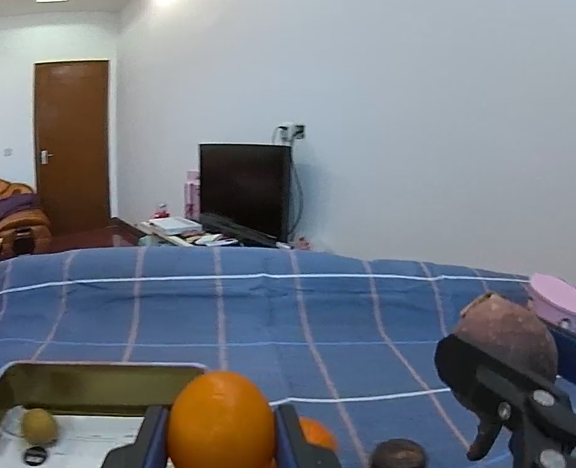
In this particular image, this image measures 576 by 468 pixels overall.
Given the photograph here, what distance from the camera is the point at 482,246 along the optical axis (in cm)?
112.1

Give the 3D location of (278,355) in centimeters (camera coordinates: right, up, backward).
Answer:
(-0.7, -11.1, -33.1)

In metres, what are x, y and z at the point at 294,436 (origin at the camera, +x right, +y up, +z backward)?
(0.003, -0.053, -0.090)

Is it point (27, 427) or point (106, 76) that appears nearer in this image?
point (27, 427)

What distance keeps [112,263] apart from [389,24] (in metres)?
1.389

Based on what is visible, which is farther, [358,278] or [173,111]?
[173,111]

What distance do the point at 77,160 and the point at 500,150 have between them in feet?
13.218

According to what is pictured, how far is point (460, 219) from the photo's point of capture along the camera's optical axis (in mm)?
1182

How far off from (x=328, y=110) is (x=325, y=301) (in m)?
1.344

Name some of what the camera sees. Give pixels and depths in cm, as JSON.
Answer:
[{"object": "small greenish fruit", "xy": [39, 425], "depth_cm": 17.3}, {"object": "small dark fruit", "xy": [398, 464], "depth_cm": 18.6}]

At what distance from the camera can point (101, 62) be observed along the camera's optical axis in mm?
3678

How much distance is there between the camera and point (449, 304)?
17.19 inches

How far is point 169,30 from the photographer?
8.764 ft

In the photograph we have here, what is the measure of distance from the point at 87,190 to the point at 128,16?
208.5 centimetres

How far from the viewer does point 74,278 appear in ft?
1.225

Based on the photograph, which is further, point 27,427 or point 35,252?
point 35,252

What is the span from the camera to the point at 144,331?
1.128 ft

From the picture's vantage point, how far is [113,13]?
142.42 inches
